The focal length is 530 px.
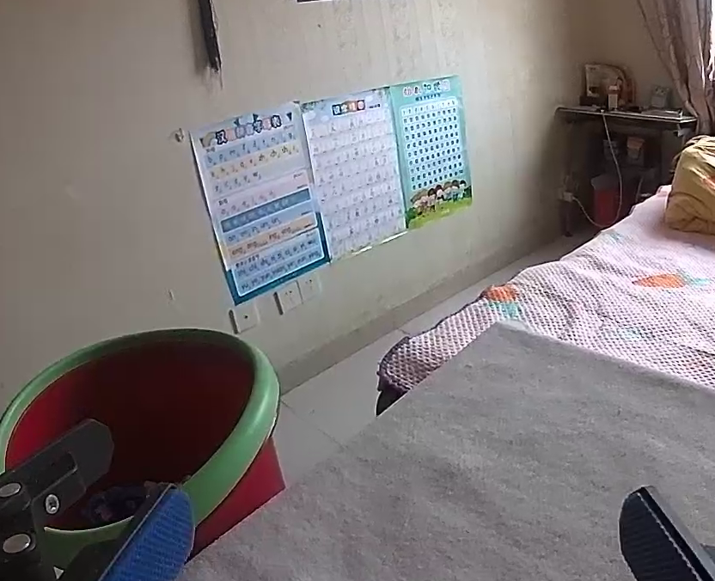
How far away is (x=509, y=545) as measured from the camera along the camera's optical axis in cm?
27.6

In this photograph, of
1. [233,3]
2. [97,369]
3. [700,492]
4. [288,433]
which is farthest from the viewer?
[288,433]

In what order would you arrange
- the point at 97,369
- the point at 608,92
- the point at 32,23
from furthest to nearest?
1. the point at 608,92
2. the point at 32,23
3. the point at 97,369

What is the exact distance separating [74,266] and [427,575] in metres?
1.385

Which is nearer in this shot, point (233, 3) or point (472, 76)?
point (233, 3)

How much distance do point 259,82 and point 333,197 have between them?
0.487 metres

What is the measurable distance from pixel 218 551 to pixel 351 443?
129 mm

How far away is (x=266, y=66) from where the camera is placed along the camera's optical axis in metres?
1.559

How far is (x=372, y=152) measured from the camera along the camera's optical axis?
1.900 m

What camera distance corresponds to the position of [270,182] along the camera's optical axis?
5.509 feet

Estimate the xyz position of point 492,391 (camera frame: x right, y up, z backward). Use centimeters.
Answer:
(10.9, -8.1, -41.0)

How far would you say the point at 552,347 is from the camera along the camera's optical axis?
451 millimetres

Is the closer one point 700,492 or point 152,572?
point 152,572

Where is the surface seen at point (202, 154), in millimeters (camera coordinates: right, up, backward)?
(-469, 415, -1513)

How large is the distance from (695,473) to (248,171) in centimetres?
153.6

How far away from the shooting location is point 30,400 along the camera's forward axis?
394mm

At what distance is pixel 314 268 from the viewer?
1864 mm

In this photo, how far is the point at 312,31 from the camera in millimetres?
1621

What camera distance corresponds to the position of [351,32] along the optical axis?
1709mm

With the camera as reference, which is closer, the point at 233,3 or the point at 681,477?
the point at 681,477

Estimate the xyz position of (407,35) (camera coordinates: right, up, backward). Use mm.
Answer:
(173, 984, -1860)

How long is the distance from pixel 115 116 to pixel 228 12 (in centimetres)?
46.4

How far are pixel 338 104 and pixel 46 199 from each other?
100.1 cm
